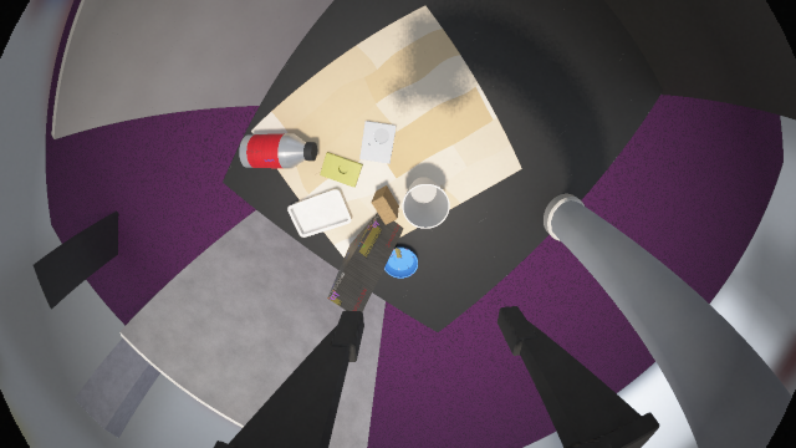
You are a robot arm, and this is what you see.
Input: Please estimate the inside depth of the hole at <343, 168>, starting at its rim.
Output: 0.6 cm
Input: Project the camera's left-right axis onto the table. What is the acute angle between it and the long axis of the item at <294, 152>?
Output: 4 deg
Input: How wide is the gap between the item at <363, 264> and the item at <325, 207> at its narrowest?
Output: 2.7 cm
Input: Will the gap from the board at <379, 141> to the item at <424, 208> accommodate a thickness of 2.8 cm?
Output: yes
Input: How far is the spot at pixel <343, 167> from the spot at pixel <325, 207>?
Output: 8.1 cm
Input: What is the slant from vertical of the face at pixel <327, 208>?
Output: 90 deg
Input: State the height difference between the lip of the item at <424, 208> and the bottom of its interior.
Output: 7.6 cm
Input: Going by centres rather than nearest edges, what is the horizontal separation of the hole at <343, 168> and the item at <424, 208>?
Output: 13.7 cm
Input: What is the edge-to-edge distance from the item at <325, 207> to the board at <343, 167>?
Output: 1.2 cm
